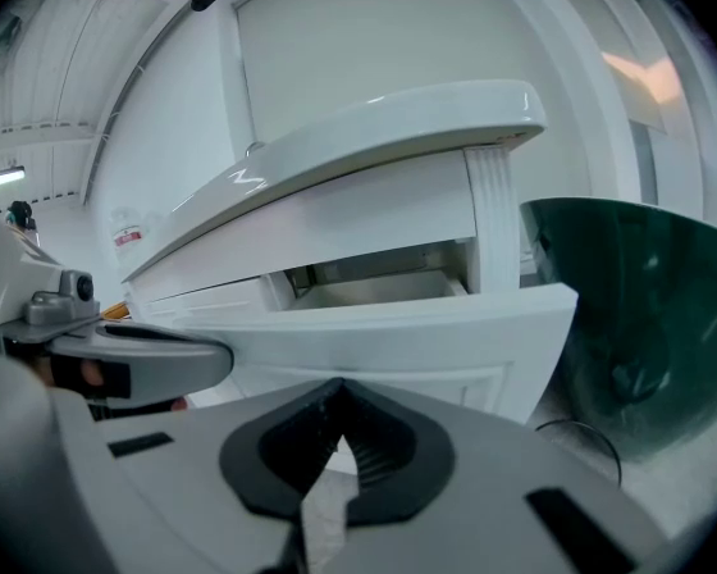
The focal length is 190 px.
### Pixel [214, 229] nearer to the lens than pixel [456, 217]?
no

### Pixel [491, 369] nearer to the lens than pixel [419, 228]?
yes

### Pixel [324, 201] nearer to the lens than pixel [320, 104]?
yes

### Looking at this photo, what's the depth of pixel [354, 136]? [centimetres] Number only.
13.5

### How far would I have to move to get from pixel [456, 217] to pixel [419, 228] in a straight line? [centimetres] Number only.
3.9

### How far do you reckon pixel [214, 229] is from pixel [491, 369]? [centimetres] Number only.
34.6

